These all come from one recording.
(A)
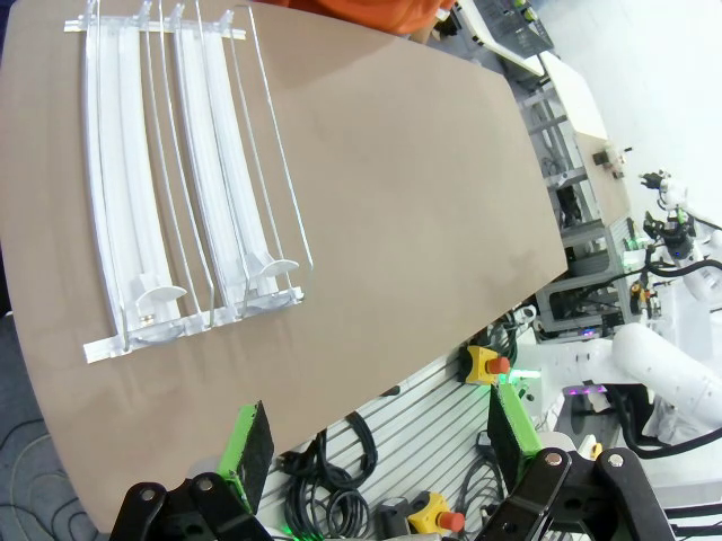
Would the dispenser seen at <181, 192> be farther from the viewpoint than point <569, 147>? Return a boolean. false
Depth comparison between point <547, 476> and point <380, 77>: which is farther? point <380, 77>
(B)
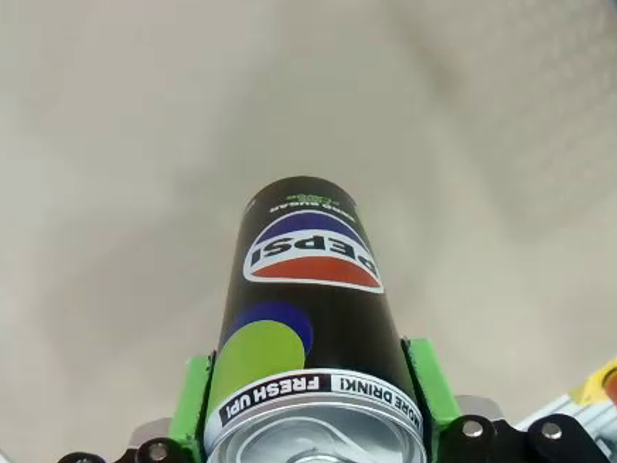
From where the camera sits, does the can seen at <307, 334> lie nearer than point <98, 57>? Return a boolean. true
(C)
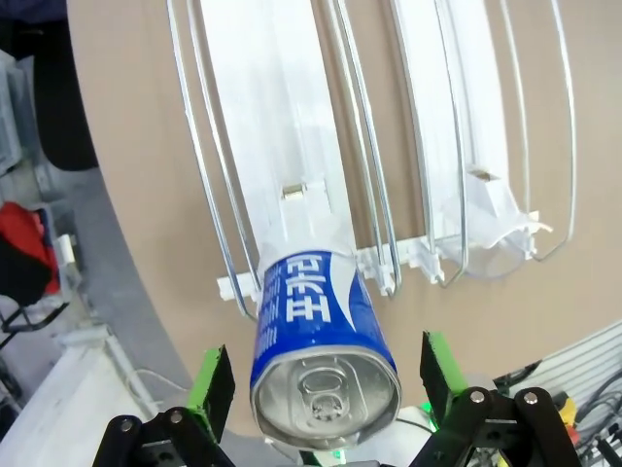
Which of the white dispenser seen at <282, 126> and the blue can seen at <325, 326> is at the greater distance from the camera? the white dispenser
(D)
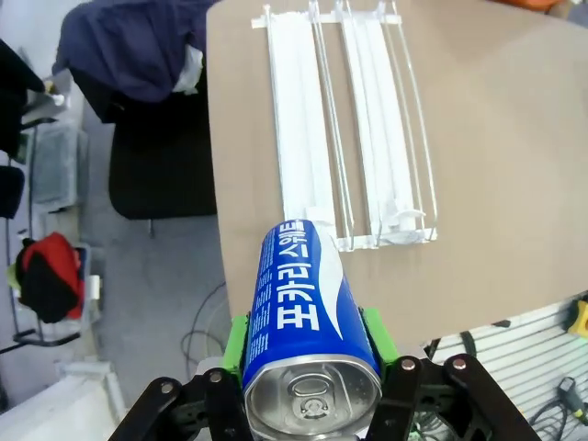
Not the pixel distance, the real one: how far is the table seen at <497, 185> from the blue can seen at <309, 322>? 49.1 centimeters
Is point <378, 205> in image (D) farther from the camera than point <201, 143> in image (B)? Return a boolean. true
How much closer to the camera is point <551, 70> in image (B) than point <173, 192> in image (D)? 67.9 centimeters
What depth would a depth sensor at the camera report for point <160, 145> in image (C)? 20.7 centimeters
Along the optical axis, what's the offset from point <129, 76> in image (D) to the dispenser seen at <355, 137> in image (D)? -27.1 centimeters
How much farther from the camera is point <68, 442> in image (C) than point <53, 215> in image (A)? 59.5 centimeters
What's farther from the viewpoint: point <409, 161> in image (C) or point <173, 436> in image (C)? point <409, 161> in image (C)
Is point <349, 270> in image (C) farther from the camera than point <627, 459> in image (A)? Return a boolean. true
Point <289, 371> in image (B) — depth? 11.0 centimeters
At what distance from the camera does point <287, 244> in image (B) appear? 16.0 centimeters
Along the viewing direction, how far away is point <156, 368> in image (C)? 138.3 centimeters
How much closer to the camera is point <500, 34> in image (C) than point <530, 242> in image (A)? 74.6 centimeters
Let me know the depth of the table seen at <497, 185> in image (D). 47.0 centimeters
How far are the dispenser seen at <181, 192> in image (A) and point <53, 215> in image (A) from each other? 13.8 centimeters
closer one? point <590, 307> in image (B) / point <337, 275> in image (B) point <337, 275> in image (B)
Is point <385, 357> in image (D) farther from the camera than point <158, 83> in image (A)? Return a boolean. false
